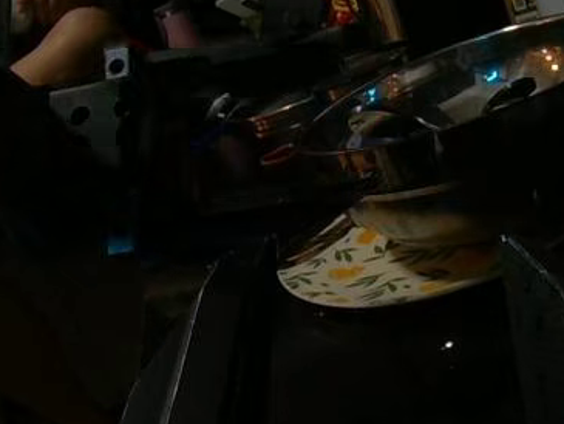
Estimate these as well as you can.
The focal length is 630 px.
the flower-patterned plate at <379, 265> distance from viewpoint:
12.1 inches
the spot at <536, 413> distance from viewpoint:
3.5 inches
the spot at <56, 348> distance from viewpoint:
37.9 inches
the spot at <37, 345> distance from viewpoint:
37.3 inches
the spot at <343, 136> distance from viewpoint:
14.0 inches
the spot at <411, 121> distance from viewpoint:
14.1 inches
